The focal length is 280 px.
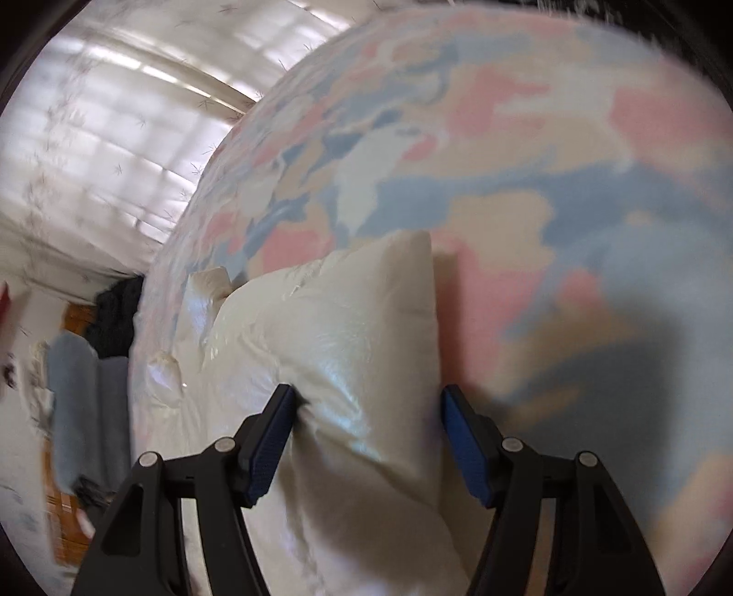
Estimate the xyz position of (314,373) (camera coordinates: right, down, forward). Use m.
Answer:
(-0.024, 0.025, 0.122)

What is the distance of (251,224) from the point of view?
33.7 cm

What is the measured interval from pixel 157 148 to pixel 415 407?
4.249 ft

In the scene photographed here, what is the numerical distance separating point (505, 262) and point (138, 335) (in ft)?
3.716

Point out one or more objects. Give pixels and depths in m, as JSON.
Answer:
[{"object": "cream puffer jacket", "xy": [330, 348], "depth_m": 0.123}]

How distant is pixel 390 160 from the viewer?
20.1cm

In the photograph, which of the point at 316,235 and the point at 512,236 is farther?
the point at 316,235

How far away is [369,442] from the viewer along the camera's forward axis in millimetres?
103

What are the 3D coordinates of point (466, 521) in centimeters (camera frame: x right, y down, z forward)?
(4.7, 9.8, 10.2)

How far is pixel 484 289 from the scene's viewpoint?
132 mm

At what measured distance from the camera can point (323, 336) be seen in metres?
0.129

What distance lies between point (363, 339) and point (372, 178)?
15.1cm

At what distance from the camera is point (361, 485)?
0.318 feet

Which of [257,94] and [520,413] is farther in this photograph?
[257,94]

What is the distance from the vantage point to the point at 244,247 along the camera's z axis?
33.1 centimetres

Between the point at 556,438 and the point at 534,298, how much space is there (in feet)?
0.210

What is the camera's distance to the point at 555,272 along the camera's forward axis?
108 mm

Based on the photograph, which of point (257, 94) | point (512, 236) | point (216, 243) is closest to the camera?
point (512, 236)
